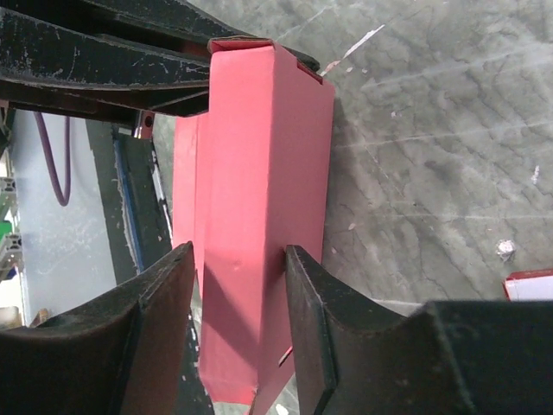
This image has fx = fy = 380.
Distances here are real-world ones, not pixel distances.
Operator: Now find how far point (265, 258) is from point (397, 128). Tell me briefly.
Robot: Best guess: 9.5 cm.
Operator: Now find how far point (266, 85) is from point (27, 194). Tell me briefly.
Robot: Best guess: 67.3 cm.
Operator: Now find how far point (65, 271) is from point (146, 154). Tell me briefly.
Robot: Best guess: 26.3 cm.
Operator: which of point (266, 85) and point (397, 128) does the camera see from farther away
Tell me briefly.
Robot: That would be point (397, 128).
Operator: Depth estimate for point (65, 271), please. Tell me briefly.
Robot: Point (65, 271) sits about 49.4 cm away.
